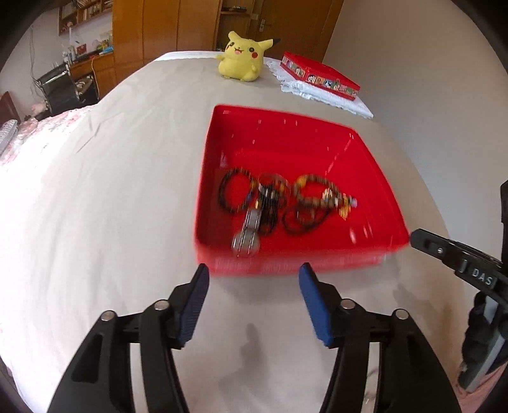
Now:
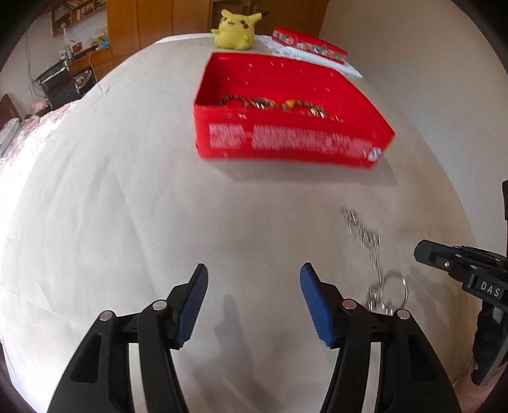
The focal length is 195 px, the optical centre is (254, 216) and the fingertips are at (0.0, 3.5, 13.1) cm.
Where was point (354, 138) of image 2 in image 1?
[367, 250]
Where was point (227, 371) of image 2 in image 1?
out of view
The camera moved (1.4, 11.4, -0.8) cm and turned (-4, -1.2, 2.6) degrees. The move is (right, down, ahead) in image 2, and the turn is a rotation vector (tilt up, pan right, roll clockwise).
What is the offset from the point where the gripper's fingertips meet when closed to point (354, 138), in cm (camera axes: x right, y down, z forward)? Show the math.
In image 1: (367, 250)
Lens distortion: too large to triangulate
Depth by eye: about 19.2 cm
Right of the camera: about 11.6 cm
Down from the camera: about -9.1 cm
Offset = (right, down, depth) - fingertips = (11.6, -9.1, 19.2) - (0.0, 3.5, 13.1) = (11.6, -12.6, 6.1) cm
Is that point where the fingertips would close? no
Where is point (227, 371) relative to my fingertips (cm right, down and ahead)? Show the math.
In image 1: out of view, so can't triangulate
Depth by eye: about 11.4 cm
Right of the camera: about -2.0 cm
Down from the camera: about 12.0 cm
Offset = (right, down, depth) - fingertips = (-2.0, 12.0, 11.4) - (0.0, 3.5, 13.1) = (-2.0, 8.5, -1.7) cm
Is that point where the fingertips would close? no
